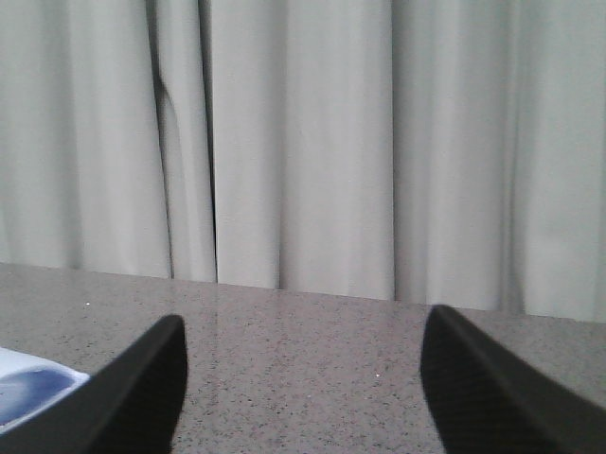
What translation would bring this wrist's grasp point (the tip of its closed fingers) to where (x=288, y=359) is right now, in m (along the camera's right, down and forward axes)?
(-0.019, 0.114, 0.357)

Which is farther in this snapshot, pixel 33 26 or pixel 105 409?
pixel 33 26

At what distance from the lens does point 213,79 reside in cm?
64.7

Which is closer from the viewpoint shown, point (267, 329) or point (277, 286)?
point (267, 329)

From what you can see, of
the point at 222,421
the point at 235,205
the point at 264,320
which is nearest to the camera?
the point at 222,421

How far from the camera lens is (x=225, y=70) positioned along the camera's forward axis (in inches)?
25.19

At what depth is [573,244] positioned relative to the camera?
1.913 feet

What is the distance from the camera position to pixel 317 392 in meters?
0.417

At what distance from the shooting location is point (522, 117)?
596 millimetres

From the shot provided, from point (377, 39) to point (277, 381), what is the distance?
42.8 centimetres

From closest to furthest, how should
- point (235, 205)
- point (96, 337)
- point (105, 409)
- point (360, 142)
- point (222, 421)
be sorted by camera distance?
point (105, 409) < point (222, 421) < point (96, 337) < point (360, 142) < point (235, 205)

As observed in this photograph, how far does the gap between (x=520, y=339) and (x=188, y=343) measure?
1.225 feet

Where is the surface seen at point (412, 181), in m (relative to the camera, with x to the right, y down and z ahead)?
(0.143, -0.049, 0.629)

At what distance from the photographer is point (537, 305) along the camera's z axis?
0.611 m

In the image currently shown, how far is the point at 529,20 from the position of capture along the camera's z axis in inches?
22.56

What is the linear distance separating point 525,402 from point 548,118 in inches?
23.24

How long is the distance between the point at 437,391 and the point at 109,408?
69 millimetres

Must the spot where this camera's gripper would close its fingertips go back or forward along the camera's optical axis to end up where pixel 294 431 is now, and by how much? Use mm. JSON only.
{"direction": "forward", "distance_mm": 247}

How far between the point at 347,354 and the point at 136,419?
0.428 meters

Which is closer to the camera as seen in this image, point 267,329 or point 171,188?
point 267,329

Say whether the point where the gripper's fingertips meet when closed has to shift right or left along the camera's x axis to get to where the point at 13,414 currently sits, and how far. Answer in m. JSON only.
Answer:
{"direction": "left", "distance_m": 0.161}

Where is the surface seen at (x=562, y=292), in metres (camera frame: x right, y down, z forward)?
(0.326, 0.096, 0.595)

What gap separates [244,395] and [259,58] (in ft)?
1.437

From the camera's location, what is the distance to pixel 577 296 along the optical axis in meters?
0.589

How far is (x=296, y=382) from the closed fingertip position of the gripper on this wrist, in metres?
0.338

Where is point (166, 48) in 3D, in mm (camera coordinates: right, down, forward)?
(-202, -243, 673)

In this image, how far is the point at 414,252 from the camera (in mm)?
643
